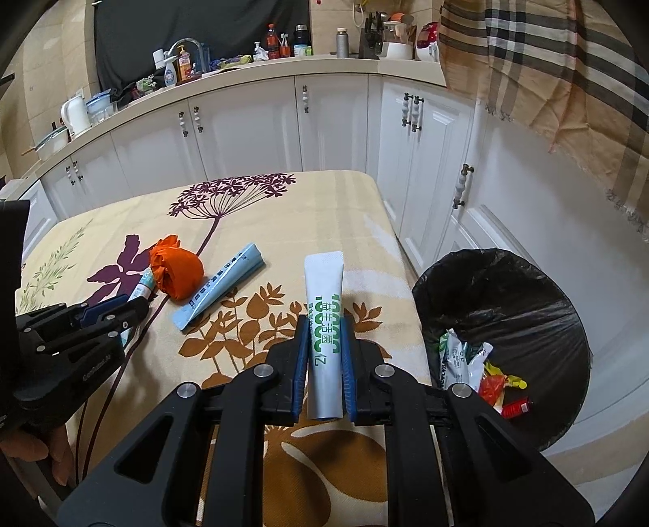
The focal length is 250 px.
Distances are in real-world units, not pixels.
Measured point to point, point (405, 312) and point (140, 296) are 20 cm apart.
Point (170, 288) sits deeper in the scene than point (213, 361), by 2 cm.
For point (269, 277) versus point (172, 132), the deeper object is point (172, 132).
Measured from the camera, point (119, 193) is 91 cm away.
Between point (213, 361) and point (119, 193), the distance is 130 cm.
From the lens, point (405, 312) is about 16 cm away.
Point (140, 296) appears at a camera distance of 16 cm.
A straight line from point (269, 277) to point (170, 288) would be 8 cm long.
